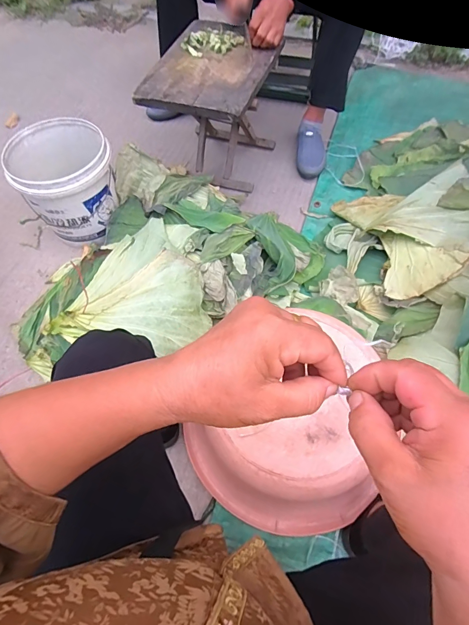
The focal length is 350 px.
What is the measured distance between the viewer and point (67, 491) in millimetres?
421

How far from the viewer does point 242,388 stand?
191 millimetres

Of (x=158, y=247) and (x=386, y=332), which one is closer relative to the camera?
(x=386, y=332)

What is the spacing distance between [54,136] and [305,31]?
1.405 meters

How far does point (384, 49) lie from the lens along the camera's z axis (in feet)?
5.240

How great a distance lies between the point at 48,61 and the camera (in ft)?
5.032

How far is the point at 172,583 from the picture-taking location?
0.732 feet

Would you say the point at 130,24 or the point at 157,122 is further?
the point at 130,24

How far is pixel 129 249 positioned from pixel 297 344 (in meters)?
0.827

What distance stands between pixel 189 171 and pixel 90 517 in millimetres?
1065

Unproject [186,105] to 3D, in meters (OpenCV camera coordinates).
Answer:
(-0.120, -0.517, 0.872)

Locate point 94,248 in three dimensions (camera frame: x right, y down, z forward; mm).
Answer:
(-422, -194, 1054)

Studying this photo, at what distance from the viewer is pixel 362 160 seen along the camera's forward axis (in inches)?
48.11

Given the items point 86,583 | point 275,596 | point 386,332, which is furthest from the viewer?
point 386,332

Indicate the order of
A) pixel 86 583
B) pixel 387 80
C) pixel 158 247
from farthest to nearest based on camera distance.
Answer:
pixel 387 80 → pixel 158 247 → pixel 86 583

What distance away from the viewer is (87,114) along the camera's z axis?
54.97 inches

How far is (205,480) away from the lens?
744 mm

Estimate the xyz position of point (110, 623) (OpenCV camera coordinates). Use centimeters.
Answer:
(-6.8, 17.1, 19.2)

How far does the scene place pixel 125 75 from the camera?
5.148 ft

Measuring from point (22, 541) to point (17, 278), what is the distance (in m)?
0.973

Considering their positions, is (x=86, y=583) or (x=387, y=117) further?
(x=387, y=117)

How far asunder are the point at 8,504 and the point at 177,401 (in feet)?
0.400

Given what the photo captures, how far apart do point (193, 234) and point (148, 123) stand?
2.397ft
